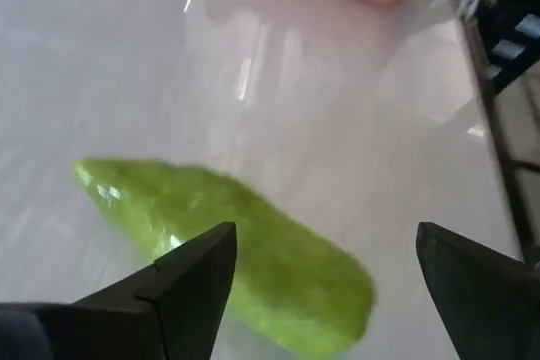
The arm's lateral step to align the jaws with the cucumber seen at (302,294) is 0.010 metres to the left.
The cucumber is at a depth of 0.113 metres.
